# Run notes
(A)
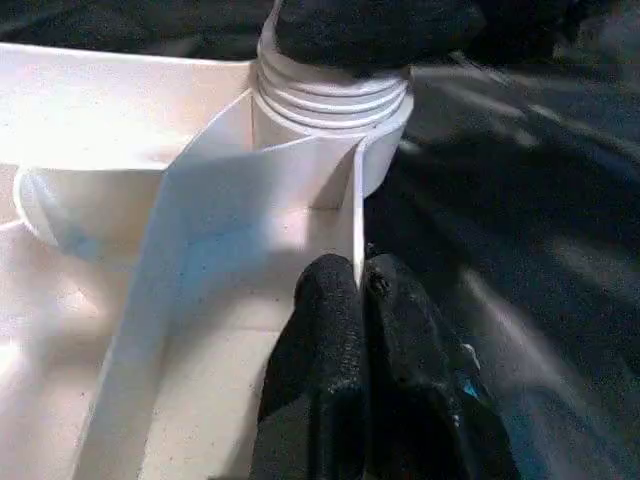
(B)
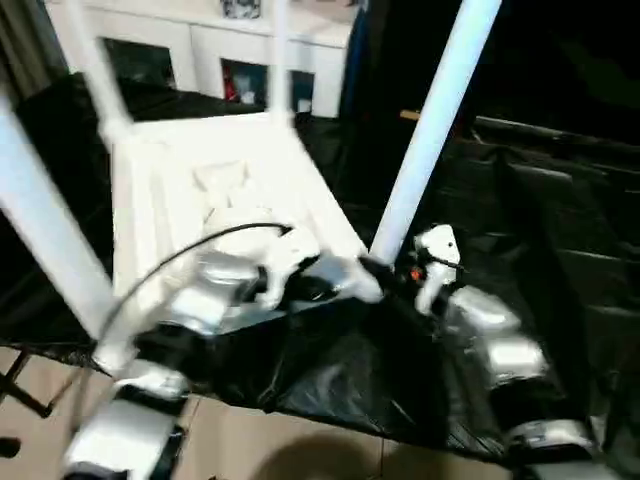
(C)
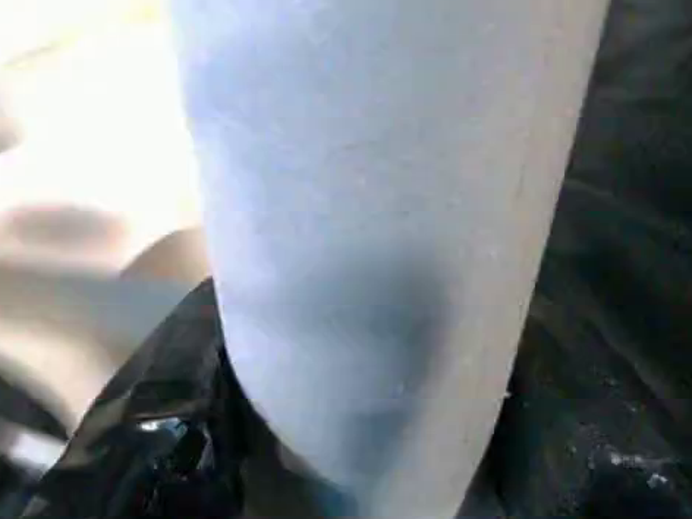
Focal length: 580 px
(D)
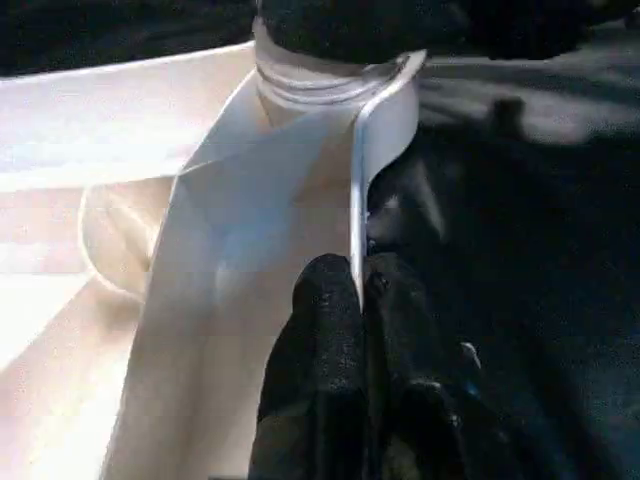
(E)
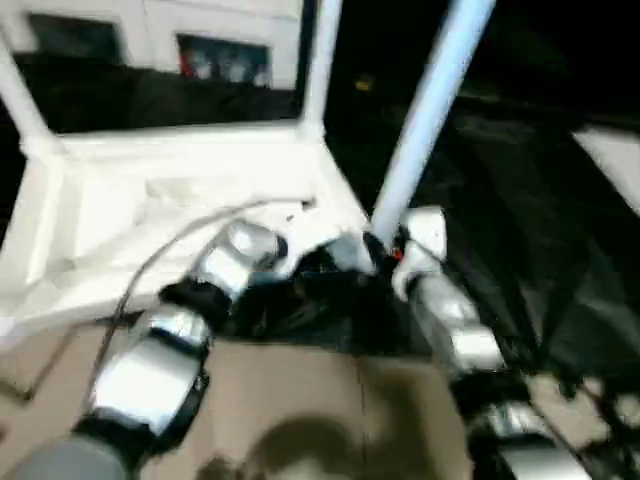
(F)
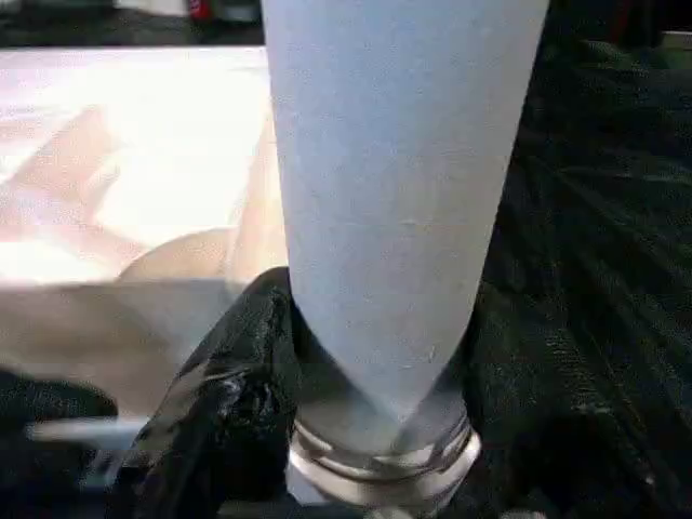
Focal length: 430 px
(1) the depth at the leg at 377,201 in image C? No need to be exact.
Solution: 57 millimeters
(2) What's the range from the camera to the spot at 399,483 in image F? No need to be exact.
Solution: 103 millimeters
